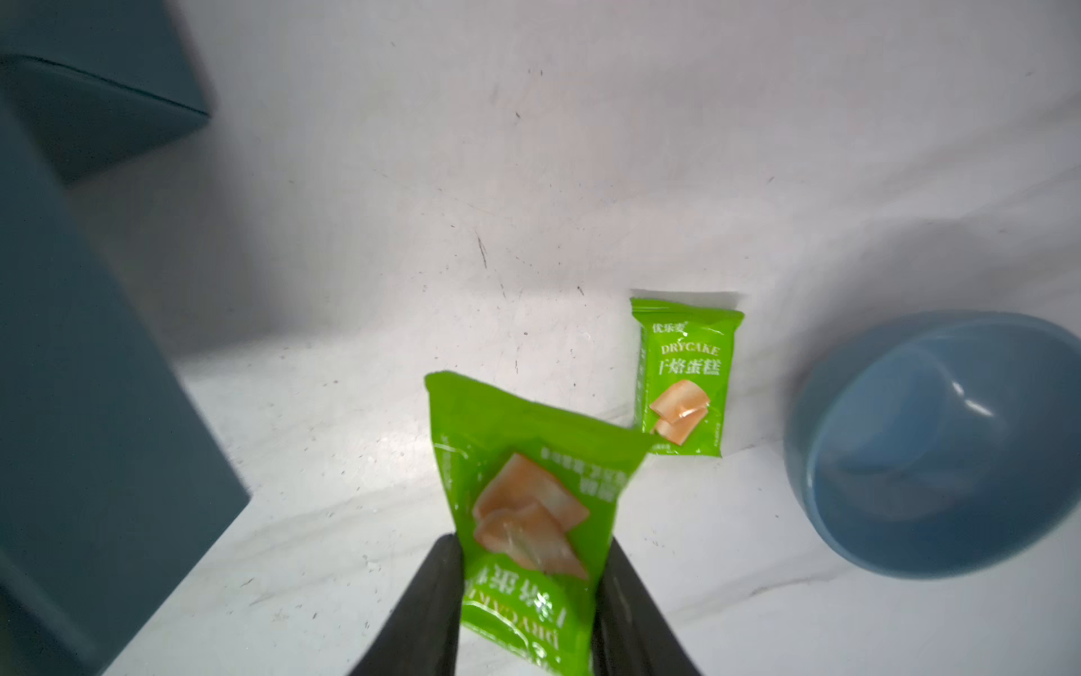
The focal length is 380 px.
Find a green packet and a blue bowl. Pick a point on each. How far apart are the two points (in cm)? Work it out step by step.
Green packet: at (688, 336), depth ~ 18.6 cm
Blue bowl: at (932, 440), depth ~ 19.7 cm
Gap across the image ~ 14.1 cm
Depth gap = 19.7 - 18.6 = 1.1 cm
Distance = sqrt(gap across the image**2 + depth gap**2) = sqrt(14.1**2 + 1.1**2) = 14.1 cm
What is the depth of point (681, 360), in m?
0.189
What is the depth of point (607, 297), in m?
0.197
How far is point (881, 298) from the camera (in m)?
0.192
